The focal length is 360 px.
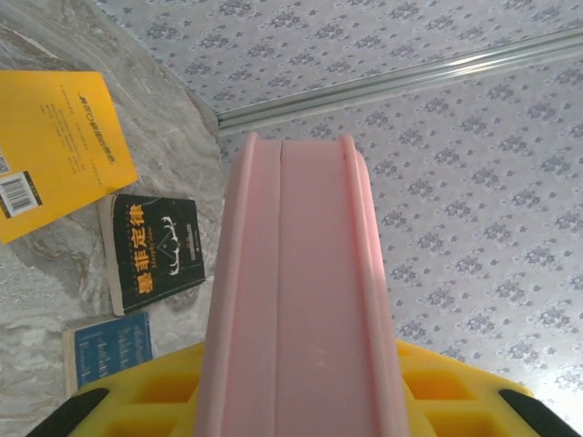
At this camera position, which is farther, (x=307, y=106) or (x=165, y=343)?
(x=307, y=106)

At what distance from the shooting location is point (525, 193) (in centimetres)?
73.7

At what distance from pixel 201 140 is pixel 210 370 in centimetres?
77.1

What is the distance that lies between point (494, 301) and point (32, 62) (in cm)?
84.6

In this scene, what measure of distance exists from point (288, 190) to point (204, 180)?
0.710 m

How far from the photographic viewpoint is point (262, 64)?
0.731 meters

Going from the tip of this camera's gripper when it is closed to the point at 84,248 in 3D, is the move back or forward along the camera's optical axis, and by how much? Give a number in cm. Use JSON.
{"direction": "forward", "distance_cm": 31.7}

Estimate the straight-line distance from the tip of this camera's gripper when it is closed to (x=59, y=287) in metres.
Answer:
0.371

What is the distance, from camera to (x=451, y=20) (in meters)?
0.661

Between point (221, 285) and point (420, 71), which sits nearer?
point (221, 285)

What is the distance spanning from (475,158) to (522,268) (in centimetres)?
24.7

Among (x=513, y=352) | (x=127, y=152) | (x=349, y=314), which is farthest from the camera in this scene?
(x=513, y=352)

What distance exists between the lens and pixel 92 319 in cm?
40.7

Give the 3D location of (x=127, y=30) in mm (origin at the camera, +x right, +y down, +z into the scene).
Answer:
(-262, -306, 575)

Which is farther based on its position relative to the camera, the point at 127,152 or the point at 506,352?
the point at 506,352

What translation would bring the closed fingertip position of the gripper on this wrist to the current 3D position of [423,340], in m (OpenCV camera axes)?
(0.280, 0.221, 0.656)

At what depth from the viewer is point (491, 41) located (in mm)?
738

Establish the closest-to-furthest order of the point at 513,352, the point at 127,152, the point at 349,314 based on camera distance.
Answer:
1. the point at 349,314
2. the point at 127,152
3. the point at 513,352

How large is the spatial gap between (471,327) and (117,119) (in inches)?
29.62

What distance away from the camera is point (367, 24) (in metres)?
0.646

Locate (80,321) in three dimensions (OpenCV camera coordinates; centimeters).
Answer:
(-23.1, 11.4, 39.1)

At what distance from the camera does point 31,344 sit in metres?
0.332

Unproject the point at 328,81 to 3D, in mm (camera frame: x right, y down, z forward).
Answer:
(89, -315, 819)

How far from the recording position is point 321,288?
0.061m

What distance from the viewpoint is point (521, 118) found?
2.487ft

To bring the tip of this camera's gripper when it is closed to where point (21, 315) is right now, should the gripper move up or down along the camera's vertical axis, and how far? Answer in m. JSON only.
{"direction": "down", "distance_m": 0.055}

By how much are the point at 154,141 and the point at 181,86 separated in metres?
0.191
